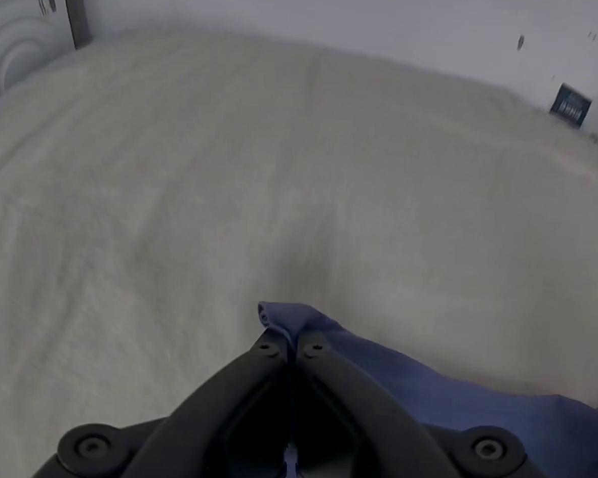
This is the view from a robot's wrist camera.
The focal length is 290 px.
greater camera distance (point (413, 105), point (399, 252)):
point (413, 105)
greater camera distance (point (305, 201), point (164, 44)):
point (164, 44)
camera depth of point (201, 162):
30.9 centimeters
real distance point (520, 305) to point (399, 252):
15.2 centimeters
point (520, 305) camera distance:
24.0 centimeters
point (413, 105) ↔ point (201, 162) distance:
39.9 centimeters
